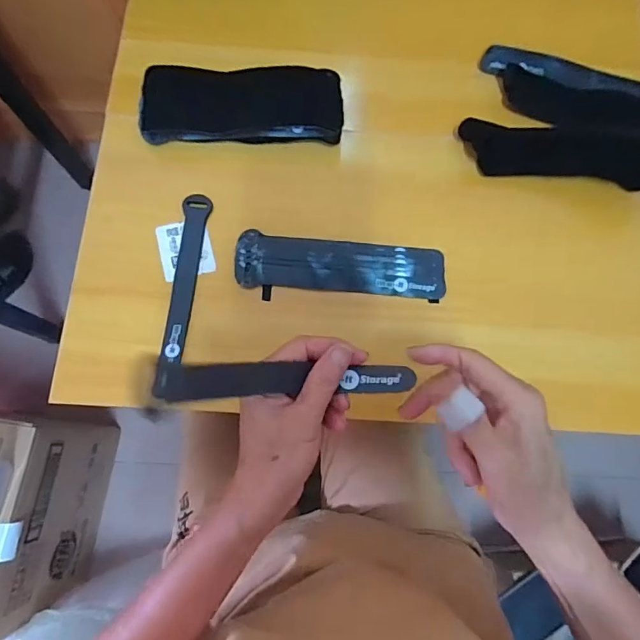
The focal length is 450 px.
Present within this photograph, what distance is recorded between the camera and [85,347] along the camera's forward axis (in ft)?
1.387

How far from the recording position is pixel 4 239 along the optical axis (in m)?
1.009

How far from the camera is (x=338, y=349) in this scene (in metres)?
0.284

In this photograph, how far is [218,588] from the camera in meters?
0.274

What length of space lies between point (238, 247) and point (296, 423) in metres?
0.221

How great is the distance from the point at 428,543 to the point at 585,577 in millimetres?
197

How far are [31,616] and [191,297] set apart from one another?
55.9cm

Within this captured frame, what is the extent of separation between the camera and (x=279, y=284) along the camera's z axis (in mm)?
436

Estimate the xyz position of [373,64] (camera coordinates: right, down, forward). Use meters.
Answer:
(0.063, -0.300, 0.531)

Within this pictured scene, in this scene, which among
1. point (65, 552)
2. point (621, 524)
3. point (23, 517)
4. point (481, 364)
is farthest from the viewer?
point (621, 524)

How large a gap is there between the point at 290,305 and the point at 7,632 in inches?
23.57

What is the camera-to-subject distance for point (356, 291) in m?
0.443

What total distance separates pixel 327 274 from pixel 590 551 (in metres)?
0.294

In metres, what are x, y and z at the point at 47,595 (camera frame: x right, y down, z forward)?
(-0.415, 0.420, 0.690)

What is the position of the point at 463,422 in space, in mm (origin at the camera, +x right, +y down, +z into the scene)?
(78, 56, 246)

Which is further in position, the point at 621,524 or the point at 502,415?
the point at 621,524

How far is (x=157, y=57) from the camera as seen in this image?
48.1cm

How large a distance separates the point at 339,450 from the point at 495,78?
1.489 feet

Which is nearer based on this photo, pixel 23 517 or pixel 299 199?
pixel 299 199

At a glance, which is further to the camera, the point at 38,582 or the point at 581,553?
the point at 38,582

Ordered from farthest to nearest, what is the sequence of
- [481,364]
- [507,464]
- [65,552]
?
[65,552], [481,364], [507,464]

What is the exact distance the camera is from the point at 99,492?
32.17 inches

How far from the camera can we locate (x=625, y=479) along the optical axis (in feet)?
2.849
